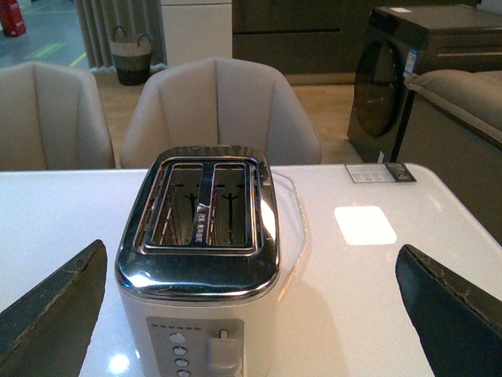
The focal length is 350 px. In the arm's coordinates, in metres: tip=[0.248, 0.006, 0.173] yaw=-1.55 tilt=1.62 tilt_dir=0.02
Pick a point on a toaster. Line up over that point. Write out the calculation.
Toaster: pixel (200, 270)
Going straight down, the gripper lands: below the image
Error right in the image ≈ -0.031 m
Error up in the image ≈ 0.147 m
Image right, in the arm's axes = (cos(yaw), sin(yaw)) = (cos(-1.55), sin(-1.55)) = (0.021, -1.000)
Image up, in the arm's axes = (-sin(yaw), cos(yaw)) = (1.000, 0.021)
Move = error right * image right + error up * image up = -0.031 * (0.021, -1.000) + 0.147 * (1.000, 0.021) = (0.146, 0.034) m
Goal = tip + move = (0.248, 0.006) + (0.146, 0.034) = (0.394, 0.040) m
Distance to move = sqrt(0.146^2 + 0.034^2) = 0.150 m
Lined up before moving (within 0.02 m)? 0.150 >= 0.02, so no
